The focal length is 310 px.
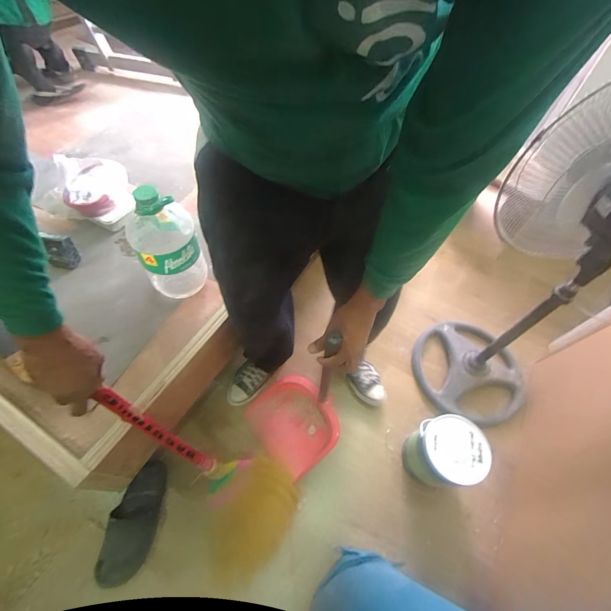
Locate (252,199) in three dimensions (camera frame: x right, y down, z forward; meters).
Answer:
(-0.090, -0.179, 0.524)

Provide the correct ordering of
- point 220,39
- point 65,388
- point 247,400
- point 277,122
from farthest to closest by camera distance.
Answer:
point 247,400, point 65,388, point 277,122, point 220,39

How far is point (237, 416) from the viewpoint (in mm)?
1045

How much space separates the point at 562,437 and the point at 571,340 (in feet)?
1.174

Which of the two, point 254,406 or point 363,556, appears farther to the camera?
point 254,406

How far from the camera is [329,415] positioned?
1.005 meters

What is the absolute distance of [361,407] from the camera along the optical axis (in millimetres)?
1092

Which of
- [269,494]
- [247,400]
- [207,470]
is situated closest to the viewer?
[207,470]

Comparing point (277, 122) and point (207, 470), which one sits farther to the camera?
point (207, 470)

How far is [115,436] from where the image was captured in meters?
0.624

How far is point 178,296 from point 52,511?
2.419 feet

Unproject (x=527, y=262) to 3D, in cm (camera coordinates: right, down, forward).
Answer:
(104.8, -20.5, 146.0)

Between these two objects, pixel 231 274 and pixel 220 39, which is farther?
pixel 231 274

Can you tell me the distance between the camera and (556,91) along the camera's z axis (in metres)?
0.233

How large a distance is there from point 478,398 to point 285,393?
2.392 feet

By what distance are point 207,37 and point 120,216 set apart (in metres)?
0.880

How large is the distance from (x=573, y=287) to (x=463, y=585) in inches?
33.69

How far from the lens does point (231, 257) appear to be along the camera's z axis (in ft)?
1.891

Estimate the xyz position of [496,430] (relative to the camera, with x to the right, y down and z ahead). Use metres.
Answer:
(0.705, 0.463, 1.144)

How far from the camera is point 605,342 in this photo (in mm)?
915

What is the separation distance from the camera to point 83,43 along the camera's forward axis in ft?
5.179

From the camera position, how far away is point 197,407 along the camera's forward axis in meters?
1.034

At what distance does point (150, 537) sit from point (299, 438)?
48.8 centimetres
